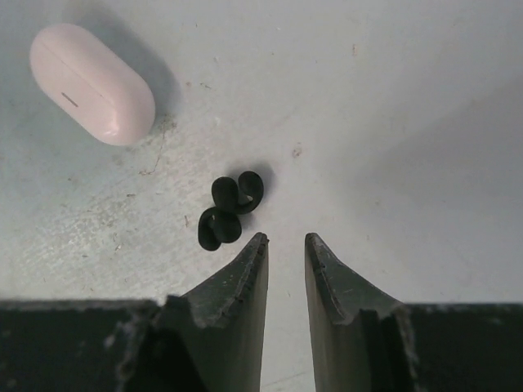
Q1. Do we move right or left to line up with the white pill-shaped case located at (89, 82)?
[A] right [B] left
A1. B

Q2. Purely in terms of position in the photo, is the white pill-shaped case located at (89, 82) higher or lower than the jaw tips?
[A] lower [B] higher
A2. B

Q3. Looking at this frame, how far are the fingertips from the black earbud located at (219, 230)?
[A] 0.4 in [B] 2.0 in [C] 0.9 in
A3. B

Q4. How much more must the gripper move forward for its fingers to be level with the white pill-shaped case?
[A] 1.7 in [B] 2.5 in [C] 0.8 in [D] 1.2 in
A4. B

